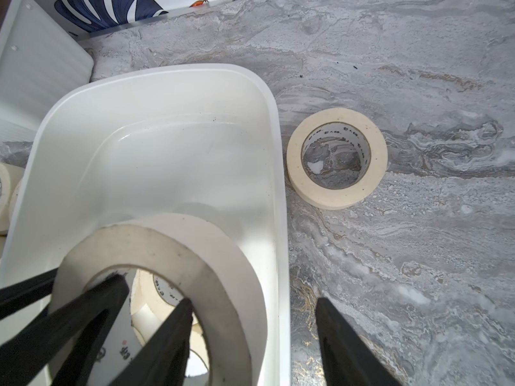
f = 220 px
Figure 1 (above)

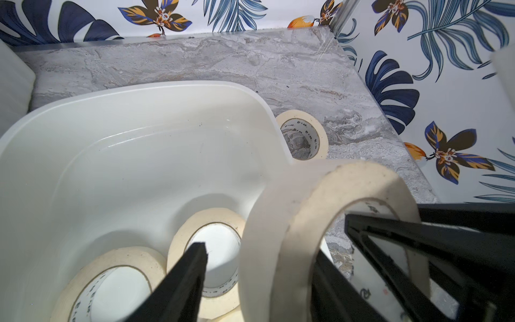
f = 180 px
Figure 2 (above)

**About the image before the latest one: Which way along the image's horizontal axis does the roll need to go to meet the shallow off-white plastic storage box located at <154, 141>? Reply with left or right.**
left

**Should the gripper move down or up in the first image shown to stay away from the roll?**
down

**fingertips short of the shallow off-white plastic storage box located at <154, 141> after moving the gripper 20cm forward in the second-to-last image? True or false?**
True.

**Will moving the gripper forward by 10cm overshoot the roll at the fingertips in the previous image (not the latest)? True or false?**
False.

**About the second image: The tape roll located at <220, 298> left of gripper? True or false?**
True.

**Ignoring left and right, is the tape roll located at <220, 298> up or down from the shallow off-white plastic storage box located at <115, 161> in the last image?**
down

